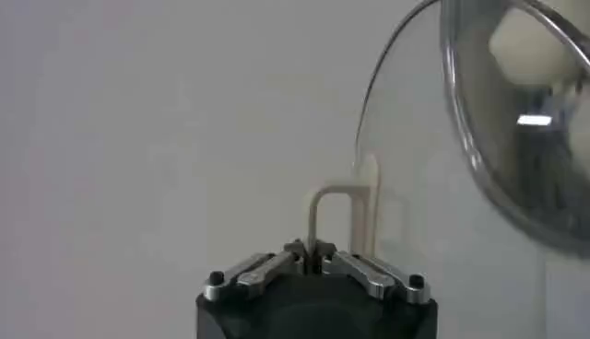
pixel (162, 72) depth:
0.52 meters
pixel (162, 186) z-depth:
0.56 meters
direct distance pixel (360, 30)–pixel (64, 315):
0.82 meters
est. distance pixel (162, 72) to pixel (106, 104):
0.13 meters
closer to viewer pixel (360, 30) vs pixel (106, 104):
pixel (360, 30)
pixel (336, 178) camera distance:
0.52 meters
